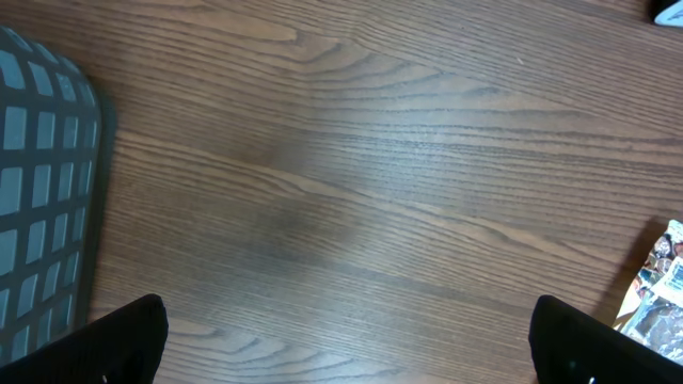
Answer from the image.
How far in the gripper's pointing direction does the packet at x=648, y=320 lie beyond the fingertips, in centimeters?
18.2
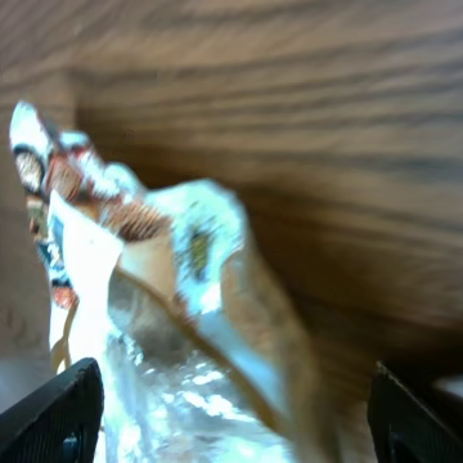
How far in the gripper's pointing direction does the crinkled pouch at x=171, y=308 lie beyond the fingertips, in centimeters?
1.6
